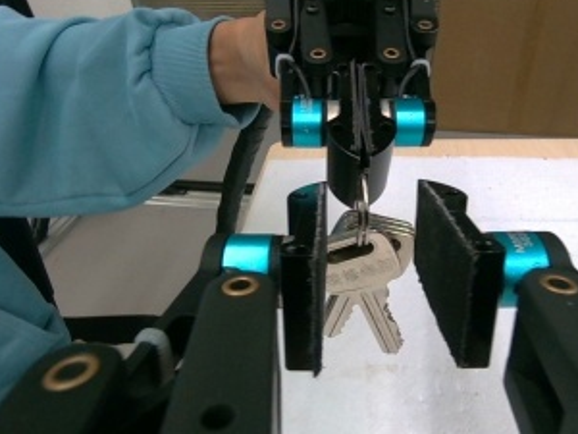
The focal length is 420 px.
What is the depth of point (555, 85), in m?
1.807
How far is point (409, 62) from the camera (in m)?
0.155
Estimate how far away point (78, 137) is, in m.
0.313
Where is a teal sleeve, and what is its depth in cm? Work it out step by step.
Position in the image: (72, 112)
Endpoints: (89, 20), (89, 211)
Span in pixels = 211 - 20 = 191 px
Physical span ~ 14.5 cm
Distance = focal length * physical span / span in pixels = 420 * 14.5 / 191 = 31.9 cm
